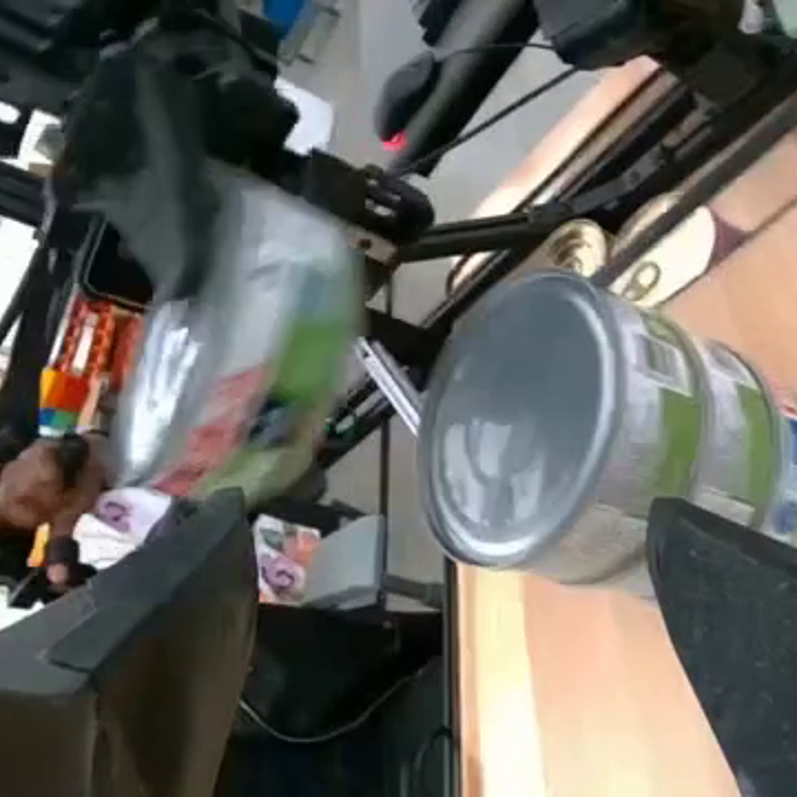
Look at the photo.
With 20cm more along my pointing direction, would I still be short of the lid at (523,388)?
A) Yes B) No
B)

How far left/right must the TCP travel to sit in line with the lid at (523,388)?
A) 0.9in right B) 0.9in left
A)

